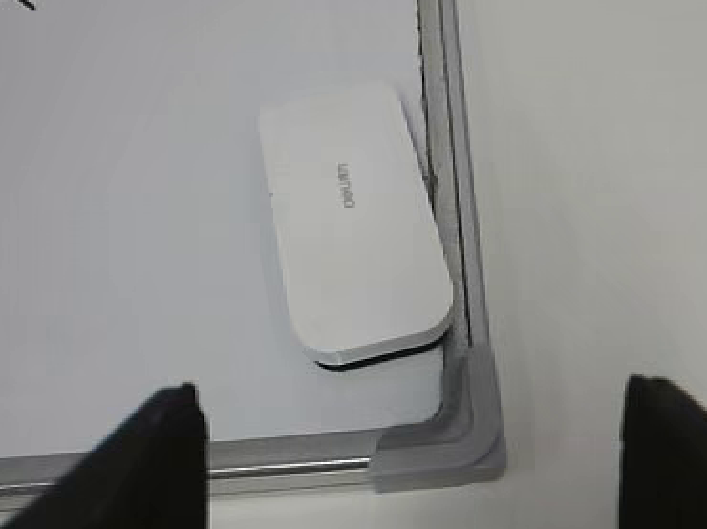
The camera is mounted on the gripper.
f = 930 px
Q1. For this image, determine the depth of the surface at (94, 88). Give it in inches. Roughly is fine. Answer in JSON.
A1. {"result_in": 19}

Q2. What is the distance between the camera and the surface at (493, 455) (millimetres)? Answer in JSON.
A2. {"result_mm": 328}

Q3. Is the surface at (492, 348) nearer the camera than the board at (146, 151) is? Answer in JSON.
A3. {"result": true}

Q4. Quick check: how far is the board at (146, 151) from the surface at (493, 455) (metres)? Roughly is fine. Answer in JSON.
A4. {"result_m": 0.22}

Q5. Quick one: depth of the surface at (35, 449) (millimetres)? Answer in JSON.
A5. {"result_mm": 360}

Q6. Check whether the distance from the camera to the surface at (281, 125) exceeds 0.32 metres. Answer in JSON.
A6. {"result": true}

